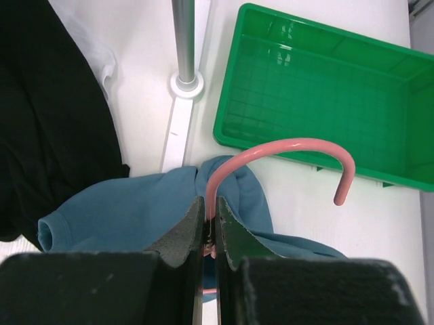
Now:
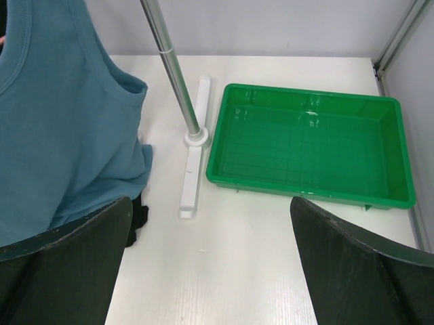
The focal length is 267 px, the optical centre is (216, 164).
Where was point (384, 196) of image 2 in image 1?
[400, 171]
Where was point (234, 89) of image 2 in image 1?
[252, 12]
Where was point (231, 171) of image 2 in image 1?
[237, 126]
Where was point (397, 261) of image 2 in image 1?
on the gripper
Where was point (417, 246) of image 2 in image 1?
[421, 227]
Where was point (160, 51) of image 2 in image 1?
out of view
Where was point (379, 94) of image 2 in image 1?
[410, 46]
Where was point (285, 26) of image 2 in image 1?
out of view
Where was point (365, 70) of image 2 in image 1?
[401, 13]
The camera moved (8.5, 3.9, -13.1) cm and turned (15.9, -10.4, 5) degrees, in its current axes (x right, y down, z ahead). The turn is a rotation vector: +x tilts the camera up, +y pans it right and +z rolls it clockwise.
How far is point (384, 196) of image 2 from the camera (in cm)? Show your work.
In image 1: (400, 171)
Lens distortion: small
With the camera's turn undone = (400, 171) rotated by (-15.9, 10.4, -5) degrees = (497, 233)
Shift in x = 497 − 384 = 113 px
Pixels from centre = 497 − 216 = 281 px
Depth = (focal length × move right − pixels from centre × move ahead) ÷ shift = (267 × 8.5 − 281 × (-13.1)) ÷ 113 = (2269.5 − (-3681.1)) ÷ 113 = 5950.6 ÷ 113 = 52.7 cm
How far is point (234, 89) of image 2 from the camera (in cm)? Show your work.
In image 1: (252, 12)
Lens distortion: small
With the camera's turn undone = (252, 12) rotated by (-15.9, 10.4, -5) degrees = (287, 91)
Shift in x = 287 − 234 = 53 px
Pixels from centre = 287 − 216 = 71 px
Depth = (focal length × move right − pixels from centre × move ahead) ÷ shift = (267 × 8.5 − 71 × (-13.1)) ÷ 53 = (2269.5 − (-930.1)) ÷ 53 = 3199.6 ÷ 53 = 60.4 cm
